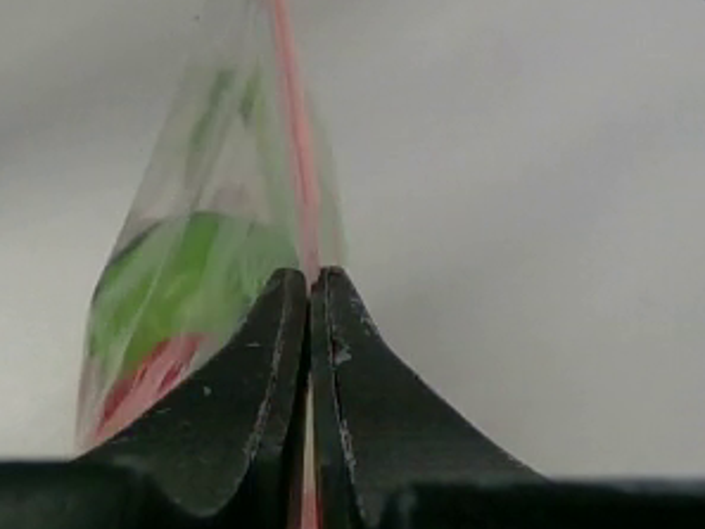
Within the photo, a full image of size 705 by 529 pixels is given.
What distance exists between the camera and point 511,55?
2.253 ft

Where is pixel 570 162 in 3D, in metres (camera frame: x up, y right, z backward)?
(0.071, 0.150, -0.640)

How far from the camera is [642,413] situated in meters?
0.547

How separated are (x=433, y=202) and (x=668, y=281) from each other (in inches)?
6.14

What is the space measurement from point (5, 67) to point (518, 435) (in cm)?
42.4

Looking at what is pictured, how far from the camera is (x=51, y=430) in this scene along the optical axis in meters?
0.514

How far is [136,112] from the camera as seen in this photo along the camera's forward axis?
0.631 m

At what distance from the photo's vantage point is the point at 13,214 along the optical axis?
58.0cm

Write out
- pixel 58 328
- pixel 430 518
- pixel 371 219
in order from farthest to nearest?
pixel 371 219
pixel 58 328
pixel 430 518

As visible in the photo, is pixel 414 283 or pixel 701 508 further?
pixel 414 283

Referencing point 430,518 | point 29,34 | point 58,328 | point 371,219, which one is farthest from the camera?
point 29,34

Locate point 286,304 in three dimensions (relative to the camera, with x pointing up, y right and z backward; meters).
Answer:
(-0.005, -0.009, -0.127)

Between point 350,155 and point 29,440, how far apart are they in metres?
0.268

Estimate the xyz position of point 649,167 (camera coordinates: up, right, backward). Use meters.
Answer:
(0.068, 0.205, -0.643)

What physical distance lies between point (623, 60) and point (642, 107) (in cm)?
4.8

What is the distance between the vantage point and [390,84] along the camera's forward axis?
66.3cm

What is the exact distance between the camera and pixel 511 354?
1.837 feet

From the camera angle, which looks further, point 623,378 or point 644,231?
point 644,231

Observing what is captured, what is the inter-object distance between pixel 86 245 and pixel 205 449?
521mm

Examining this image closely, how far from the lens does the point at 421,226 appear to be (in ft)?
1.974

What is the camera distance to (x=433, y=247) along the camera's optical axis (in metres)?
0.594

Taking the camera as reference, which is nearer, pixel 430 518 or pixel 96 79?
pixel 430 518

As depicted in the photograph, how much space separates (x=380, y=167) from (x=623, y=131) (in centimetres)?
17.9
